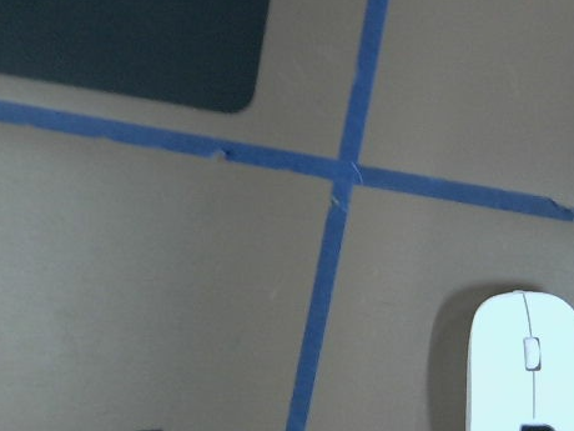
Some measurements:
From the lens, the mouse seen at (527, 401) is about 0.258 meters away.
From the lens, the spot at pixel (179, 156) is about 0.276 meters away.
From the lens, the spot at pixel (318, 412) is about 0.289 meters away.
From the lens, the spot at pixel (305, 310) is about 0.284 meters away.
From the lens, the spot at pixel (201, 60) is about 0.271 meters away.
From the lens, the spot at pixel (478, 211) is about 0.279 meters away.
